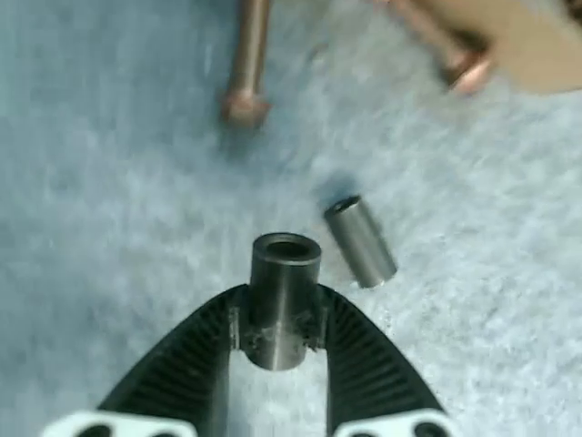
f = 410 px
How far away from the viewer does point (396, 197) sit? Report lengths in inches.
about 6.8 inches

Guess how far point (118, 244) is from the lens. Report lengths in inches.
about 6.7 inches

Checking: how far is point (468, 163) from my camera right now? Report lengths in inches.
about 6.7 inches

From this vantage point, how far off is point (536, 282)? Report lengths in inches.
about 7.3 inches

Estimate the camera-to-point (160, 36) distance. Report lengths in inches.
about 6.0 inches

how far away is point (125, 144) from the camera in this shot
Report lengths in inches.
about 6.3 inches

